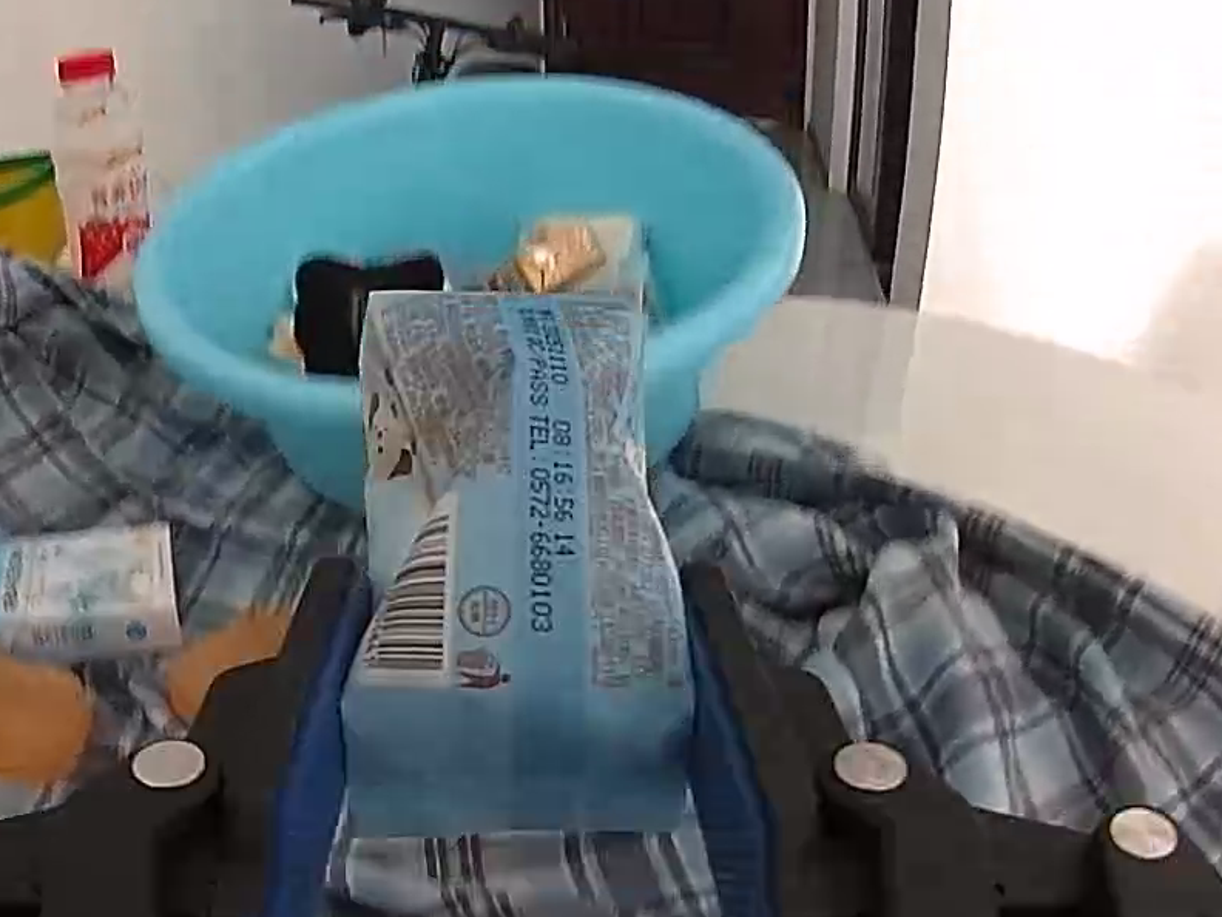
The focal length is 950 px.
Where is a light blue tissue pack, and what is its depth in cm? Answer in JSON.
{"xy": [523, 661], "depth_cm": 9.7}
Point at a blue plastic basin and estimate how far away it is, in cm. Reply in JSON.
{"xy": [454, 167], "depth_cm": 55.6}
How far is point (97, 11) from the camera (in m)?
1.23
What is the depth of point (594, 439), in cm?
11.5
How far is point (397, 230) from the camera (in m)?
0.56
